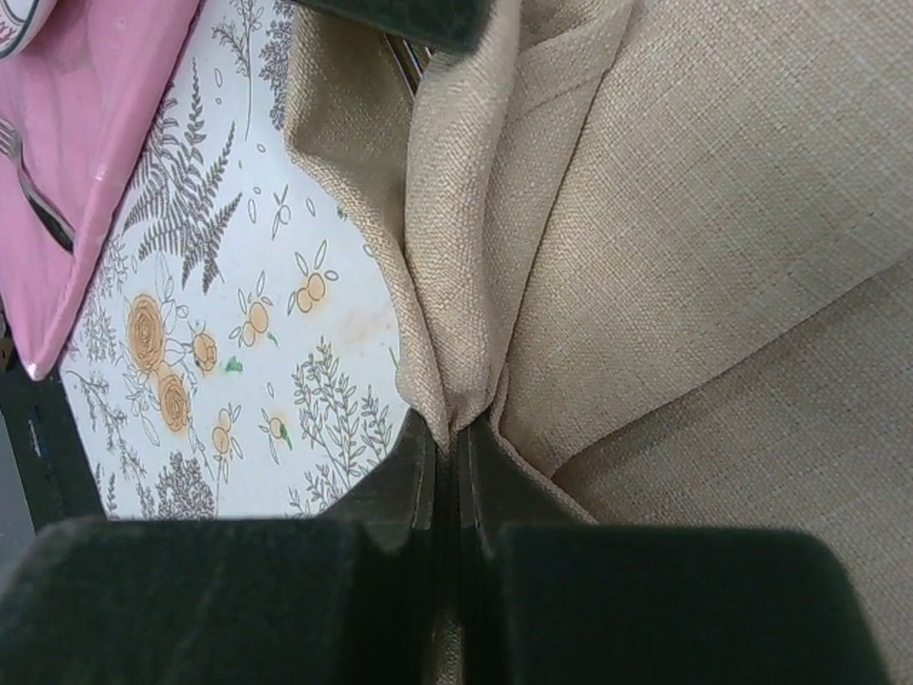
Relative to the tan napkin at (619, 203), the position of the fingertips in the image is lower.
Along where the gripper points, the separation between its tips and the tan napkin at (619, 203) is 2.1 cm.
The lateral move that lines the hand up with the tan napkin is 3.7 cm right.
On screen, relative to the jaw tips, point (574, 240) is higher.
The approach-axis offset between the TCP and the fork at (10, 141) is 24.3 cm.
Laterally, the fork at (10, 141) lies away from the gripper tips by 28.2 cm left.
